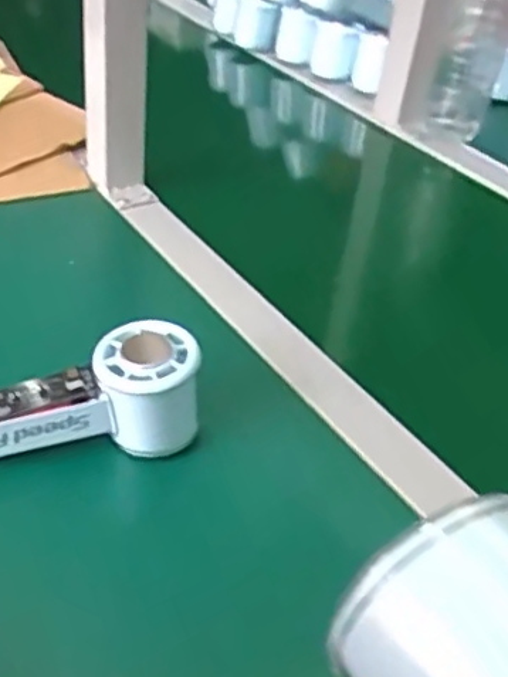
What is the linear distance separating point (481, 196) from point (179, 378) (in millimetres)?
598

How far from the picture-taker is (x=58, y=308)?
0.783 metres

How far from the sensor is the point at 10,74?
2.703 feet

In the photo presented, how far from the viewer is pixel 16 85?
0.814 meters

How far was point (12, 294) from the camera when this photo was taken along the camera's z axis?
0.749 meters

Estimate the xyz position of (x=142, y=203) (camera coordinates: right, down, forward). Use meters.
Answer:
(-0.097, -0.117, 0.686)

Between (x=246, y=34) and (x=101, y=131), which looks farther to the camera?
(x=246, y=34)

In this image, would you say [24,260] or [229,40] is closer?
[24,260]

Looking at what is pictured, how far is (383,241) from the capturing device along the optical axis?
0.988 meters

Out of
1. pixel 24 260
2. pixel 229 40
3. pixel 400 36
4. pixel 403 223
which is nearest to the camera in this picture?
pixel 24 260

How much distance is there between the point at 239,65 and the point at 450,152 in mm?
377

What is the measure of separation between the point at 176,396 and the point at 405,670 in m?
0.278

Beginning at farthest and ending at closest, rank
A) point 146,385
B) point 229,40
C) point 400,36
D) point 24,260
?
point 229,40
point 400,36
point 24,260
point 146,385

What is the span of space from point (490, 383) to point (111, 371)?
0.830 meters

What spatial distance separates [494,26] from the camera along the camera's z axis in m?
0.818

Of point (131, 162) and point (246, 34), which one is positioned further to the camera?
point (246, 34)

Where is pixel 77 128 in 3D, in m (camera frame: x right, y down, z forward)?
(-0.172, -0.204, 0.762)

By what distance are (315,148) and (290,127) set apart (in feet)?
0.143

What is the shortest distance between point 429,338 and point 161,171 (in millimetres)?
435

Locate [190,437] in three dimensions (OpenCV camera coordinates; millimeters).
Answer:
(-36, 57, 454)

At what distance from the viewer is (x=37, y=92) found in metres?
0.822

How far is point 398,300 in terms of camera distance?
3.436ft

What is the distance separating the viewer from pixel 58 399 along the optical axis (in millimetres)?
430
